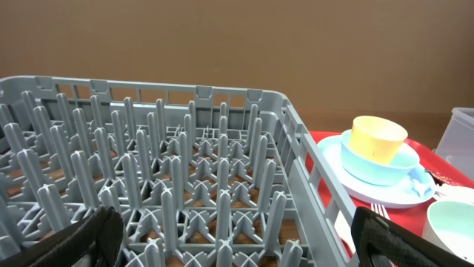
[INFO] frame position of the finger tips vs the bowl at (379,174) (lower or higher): lower
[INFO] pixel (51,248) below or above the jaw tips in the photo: below
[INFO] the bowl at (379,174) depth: 13 inches
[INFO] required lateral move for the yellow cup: right
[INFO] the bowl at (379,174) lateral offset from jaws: right 8 inches
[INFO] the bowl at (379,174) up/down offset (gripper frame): down 5 inches
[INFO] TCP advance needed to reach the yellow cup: 9 inches
